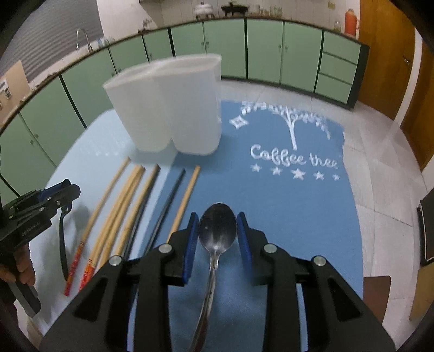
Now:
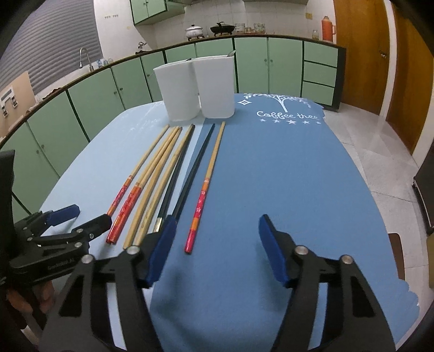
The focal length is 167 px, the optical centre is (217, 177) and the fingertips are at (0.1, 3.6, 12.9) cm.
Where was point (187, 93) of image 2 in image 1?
[151, 119]
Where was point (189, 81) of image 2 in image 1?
[152, 103]
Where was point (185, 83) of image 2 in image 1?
[147, 106]
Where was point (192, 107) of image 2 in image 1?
[161, 137]
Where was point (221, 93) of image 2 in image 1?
[198, 120]
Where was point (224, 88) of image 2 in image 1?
[203, 114]
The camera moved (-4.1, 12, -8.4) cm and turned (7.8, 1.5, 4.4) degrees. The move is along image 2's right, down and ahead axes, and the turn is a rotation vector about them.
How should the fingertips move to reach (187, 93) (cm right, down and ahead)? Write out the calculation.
In image 1: (151, 119)
Lens distortion: too large to triangulate
Estimated depth ≈ 29.0 cm
Right of the camera ≈ -5.9 cm
Down from the camera ≈ -16.2 cm
From the fingertips = (right, down, depth) - fingertips = (-5.9, -16.2, 29.0) - (0.1, 3.6, 12.9) = (-6.0, -19.8, 16.1) cm
If I closed now, would that point be between the fingertips? no
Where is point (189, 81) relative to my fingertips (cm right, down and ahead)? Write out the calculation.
In image 1: (152, 103)
Lens distortion: too large to triangulate
Estimated depth ≈ 27.2 cm
Right of the camera ≈ -5.3 cm
Down from the camera ≈ -18.0 cm
From the fingertips = (right, down, depth) - fingertips = (-5.3, -18.0, 27.2) - (0.1, 3.6, 12.9) = (-5.4, -21.6, 14.3) cm
If I closed now, would that point be between the fingertips? no
